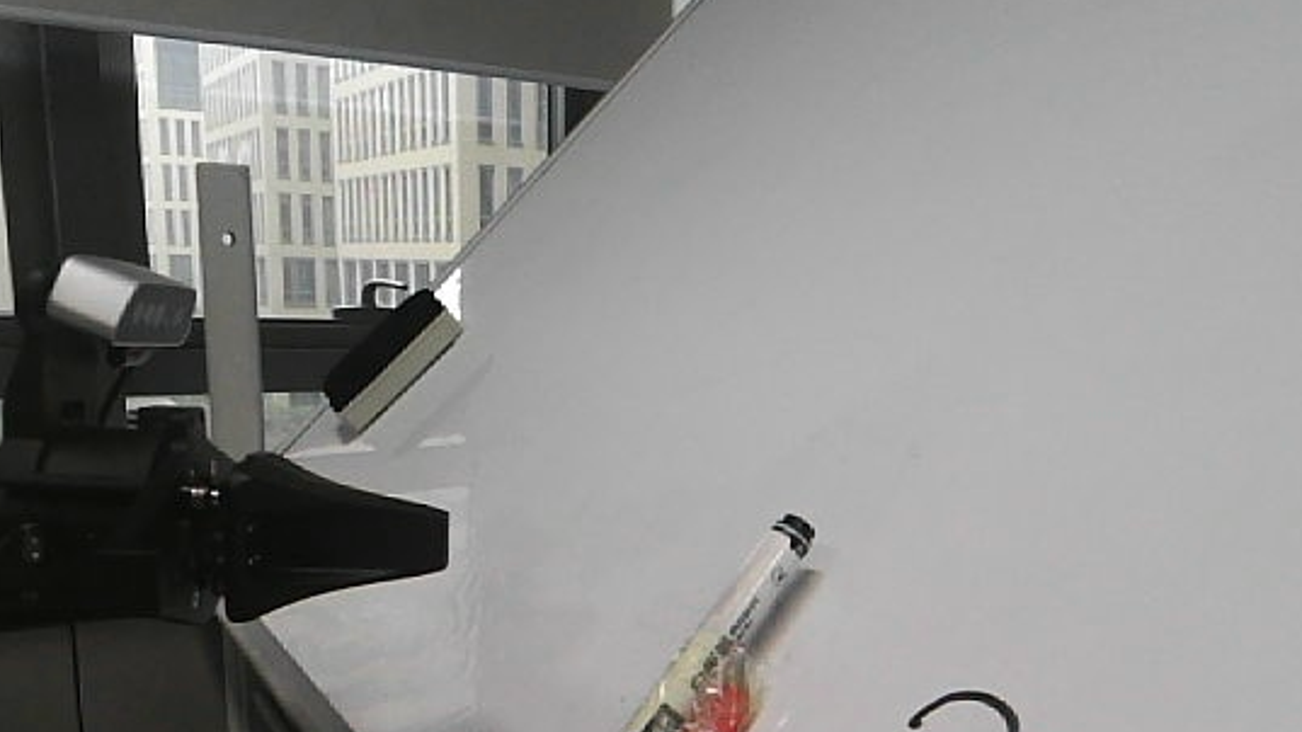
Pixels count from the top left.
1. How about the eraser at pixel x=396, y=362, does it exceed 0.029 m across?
Yep.
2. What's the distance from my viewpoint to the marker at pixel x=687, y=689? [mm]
Approx. 392 mm.
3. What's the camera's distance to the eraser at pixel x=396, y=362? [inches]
Approx. 33.8 in.
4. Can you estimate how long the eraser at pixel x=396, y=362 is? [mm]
Approx. 111 mm.
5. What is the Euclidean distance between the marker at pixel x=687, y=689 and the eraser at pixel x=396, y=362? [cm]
Approx. 54.6 cm.
